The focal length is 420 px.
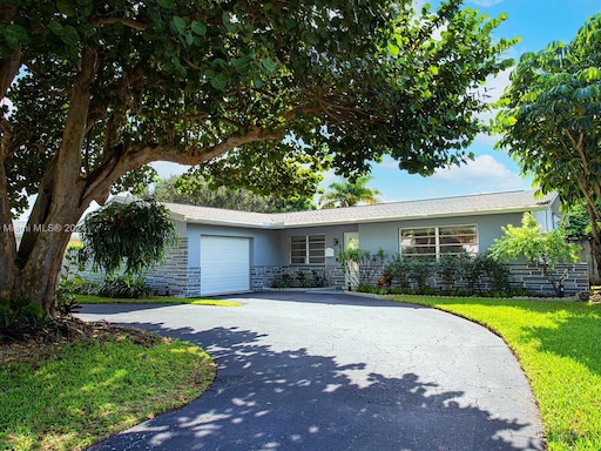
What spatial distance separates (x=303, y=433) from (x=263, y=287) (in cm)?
1489

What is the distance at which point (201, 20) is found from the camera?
497cm

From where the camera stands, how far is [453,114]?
20.9 feet

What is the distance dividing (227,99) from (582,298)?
10786 millimetres

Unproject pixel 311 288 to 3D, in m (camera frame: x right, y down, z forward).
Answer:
(0.48, 2.62, 17.61)

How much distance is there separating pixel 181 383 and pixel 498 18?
670 cm

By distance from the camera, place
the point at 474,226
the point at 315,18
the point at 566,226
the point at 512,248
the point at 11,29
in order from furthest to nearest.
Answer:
the point at 566,226 → the point at 474,226 → the point at 512,248 → the point at 315,18 → the point at 11,29

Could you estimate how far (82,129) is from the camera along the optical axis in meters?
6.69

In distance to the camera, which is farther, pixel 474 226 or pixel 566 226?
pixel 566 226

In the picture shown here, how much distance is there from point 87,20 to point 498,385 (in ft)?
20.0

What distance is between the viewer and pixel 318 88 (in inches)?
245

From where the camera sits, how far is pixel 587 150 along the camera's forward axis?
33.1 ft

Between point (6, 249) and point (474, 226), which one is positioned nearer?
point (6, 249)

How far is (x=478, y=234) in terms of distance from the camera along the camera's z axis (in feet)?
47.4

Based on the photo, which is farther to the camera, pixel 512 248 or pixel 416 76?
pixel 512 248

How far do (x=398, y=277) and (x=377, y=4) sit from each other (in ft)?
36.1

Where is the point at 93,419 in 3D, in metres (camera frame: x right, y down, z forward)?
(-1.86, 1.74, 3.83)

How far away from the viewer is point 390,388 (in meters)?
4.70

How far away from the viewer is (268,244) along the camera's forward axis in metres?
19.1

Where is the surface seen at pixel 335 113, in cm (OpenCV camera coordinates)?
(59, -190, 717)

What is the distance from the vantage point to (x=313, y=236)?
1881 cm

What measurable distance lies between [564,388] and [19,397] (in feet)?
17.9

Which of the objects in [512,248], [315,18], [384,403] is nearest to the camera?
[384,403]
